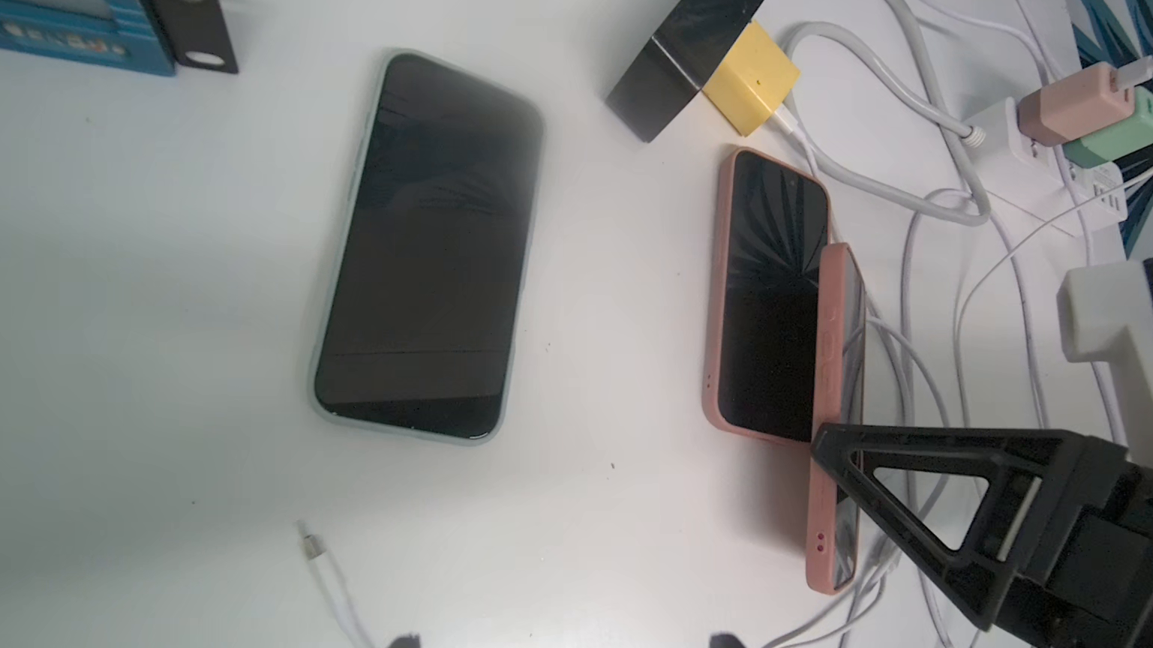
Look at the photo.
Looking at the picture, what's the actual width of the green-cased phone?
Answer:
about 2.8 inches
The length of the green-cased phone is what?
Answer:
about 5.7 inches
